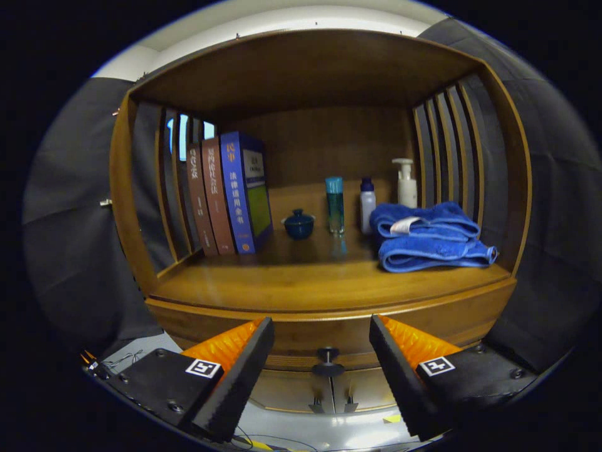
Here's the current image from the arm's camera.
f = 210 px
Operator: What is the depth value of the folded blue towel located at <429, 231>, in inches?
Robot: 9.2
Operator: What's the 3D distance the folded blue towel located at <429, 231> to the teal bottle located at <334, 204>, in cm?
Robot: 22.5
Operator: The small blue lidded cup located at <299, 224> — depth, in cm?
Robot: 41.6
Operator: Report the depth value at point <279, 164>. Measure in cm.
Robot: 51.0
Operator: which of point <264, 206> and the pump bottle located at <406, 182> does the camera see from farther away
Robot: point <264, 206>
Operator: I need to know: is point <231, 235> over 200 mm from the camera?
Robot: yes
